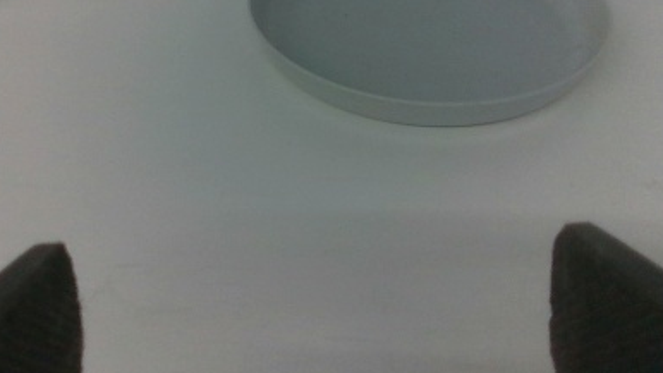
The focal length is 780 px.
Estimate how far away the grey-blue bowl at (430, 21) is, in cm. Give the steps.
Physical span ≈ 18.1 cm
Opposite edges: (255, 23), (608, 23)
Span in pixels = 608 − 255 = 353 px
Distance from the camera = focal length × physical span ÷ span in pixels = 780 × 18.1 ÷ 353 = 40.0 cm
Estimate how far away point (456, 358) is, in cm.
25.4
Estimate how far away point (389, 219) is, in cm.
30.5
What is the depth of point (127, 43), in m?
0.408
